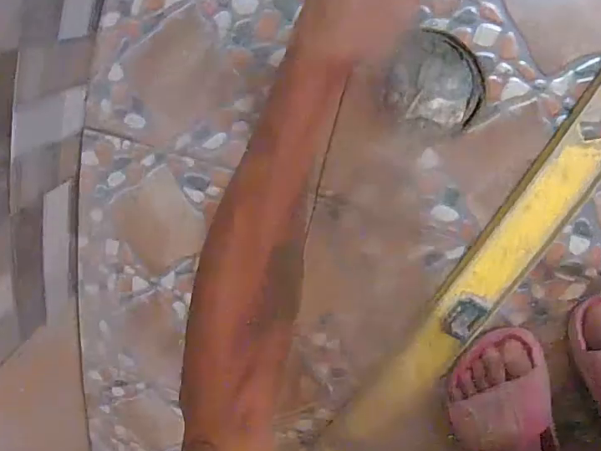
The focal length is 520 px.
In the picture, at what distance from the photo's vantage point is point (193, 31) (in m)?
0.425

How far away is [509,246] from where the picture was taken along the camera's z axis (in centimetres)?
42.4

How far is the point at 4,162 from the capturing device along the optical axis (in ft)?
1.239

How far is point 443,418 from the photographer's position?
1.705 feet

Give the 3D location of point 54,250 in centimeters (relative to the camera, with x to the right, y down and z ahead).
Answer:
(-26.3, 2.4, 50.2)

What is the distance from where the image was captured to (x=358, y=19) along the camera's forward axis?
0.976 feet

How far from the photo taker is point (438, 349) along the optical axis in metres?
0.488

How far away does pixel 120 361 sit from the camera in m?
0.606

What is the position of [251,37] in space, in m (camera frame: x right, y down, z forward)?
(-0.045, -0.158, 0.415)

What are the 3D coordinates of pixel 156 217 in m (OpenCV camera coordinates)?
(-0.147, -0.009, 0.510)

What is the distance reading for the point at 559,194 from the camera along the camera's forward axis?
0.389m

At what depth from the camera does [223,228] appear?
326 mm
